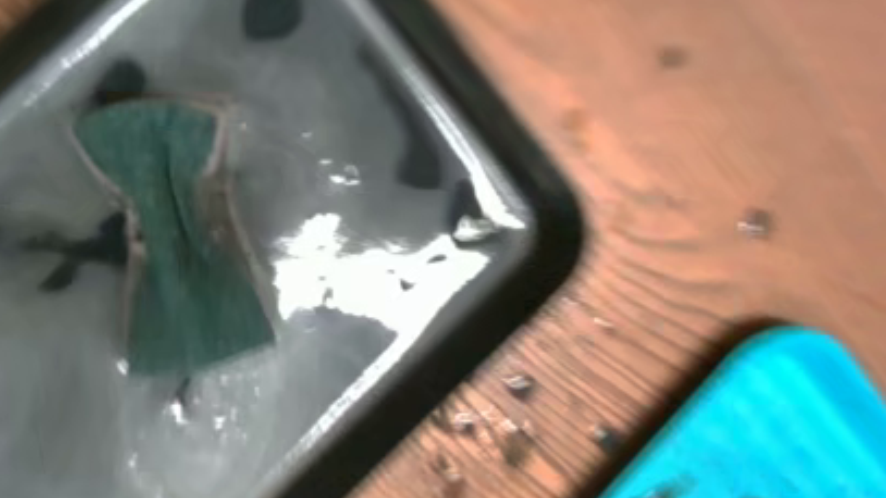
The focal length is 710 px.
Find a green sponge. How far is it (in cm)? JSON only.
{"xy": [151, 138], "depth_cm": 22.5}
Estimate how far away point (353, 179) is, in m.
0.269
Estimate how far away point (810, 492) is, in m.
0.368
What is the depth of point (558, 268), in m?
0.272
